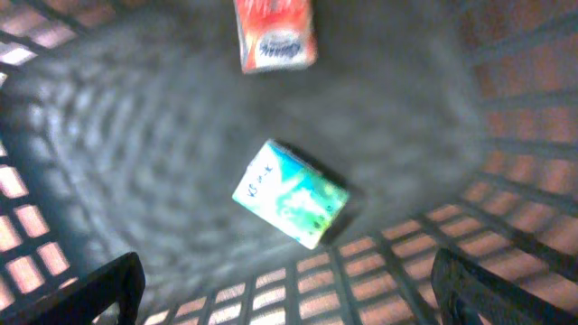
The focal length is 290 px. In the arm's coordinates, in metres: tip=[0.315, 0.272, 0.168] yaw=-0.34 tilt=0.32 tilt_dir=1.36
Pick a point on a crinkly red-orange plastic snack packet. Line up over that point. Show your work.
Crinkly red-orange plastic snack packet: pixel (274, 21)
Spot straight below the gripper: (295, 187)
Error right in the image: about -0.015 m
Error up in the image: about 0.112 m
Image right, in the arm's axes = (cos(yaw), sin(yaw)) = (cos(-0.34), sin(-0.34)) = (0.943, -0.333)
Image up, in the arm's axes = (-sin(yaw), cos(yaw)) = (0.333, 0.943)
Move = error right * image right + error up * image up = -0.015 * (0.943, -0.333) + 0.112 * (0.333, 0.943) = (0.023, 0.111) m
Goal = tip + move = (0.315, 0.272) + (0.023, 0.111) = (0.338, 0.383) m
Distance to move = sqrt(0.023^2 + 0.111^2) = 0.113 m
Already lined up (within 0.02 m)? 0.113 >= 0.02, so no
